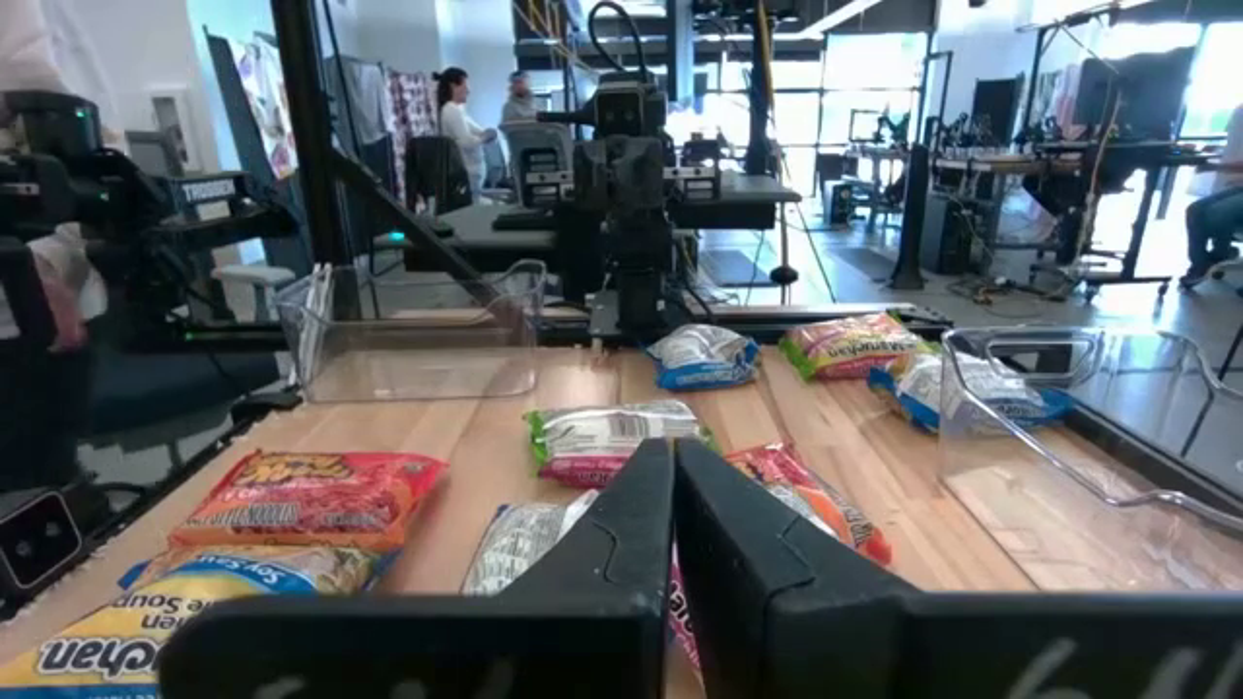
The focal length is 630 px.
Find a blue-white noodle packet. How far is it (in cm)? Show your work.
Position in the image: (705, 356)
Edge pixels: (653, 357), (756, 357)
Size in the image = 756 − 653 = 103 px
Real size ≈ 10.8 cm
Distance = focal length × real size ÷ size in the image = 630 × 10.8 ÷ 103 = 66.1 cm
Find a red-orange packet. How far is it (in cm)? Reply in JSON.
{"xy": [292, 498], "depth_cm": 38.2}
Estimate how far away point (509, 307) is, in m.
0.619
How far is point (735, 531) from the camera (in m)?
0.071
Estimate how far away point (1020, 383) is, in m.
0.544
